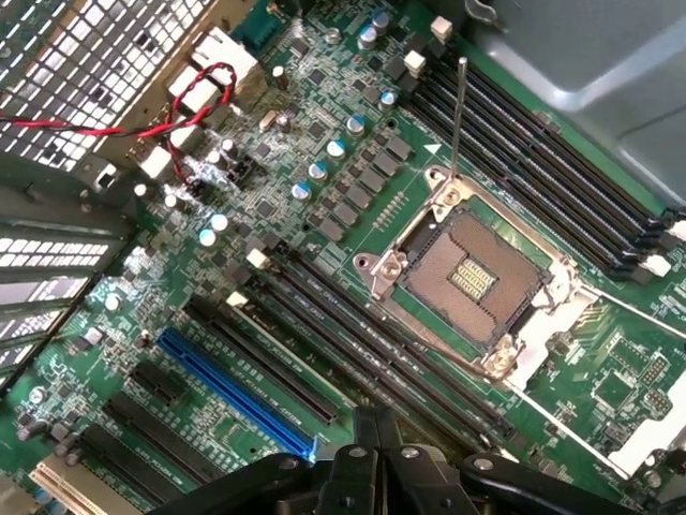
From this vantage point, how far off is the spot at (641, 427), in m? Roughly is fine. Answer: About 0.16 meters.
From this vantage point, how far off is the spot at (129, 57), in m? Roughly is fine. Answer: About 0.15 meters.
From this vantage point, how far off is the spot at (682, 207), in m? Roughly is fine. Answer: About 0.20 meters.
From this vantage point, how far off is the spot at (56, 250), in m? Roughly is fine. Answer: About 0.16 meters.
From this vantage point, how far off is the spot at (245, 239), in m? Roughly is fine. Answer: About 0.21 meters.
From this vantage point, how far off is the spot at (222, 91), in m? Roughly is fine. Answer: About 0.18 meters.
